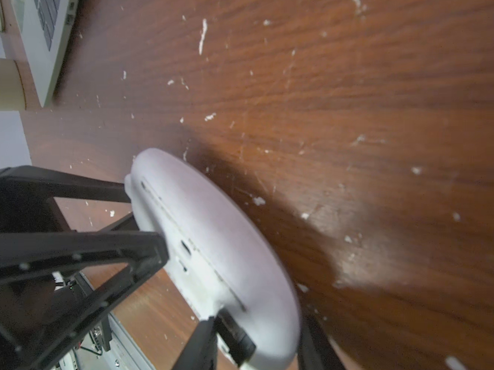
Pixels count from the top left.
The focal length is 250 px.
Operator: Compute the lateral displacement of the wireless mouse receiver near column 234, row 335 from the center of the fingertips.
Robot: Left: 0.6 cm
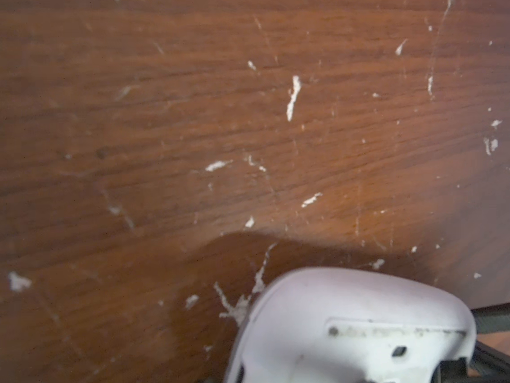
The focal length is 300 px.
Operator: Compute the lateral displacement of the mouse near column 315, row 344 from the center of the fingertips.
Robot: Right: 1.0 cm
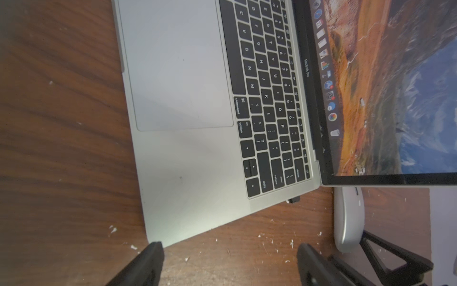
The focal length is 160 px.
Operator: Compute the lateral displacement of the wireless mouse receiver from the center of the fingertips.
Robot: Right: 9.1 cm
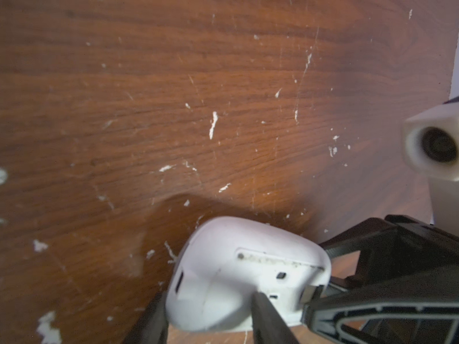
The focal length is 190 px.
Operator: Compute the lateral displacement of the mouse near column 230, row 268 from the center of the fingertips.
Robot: Right: 1.0 cm
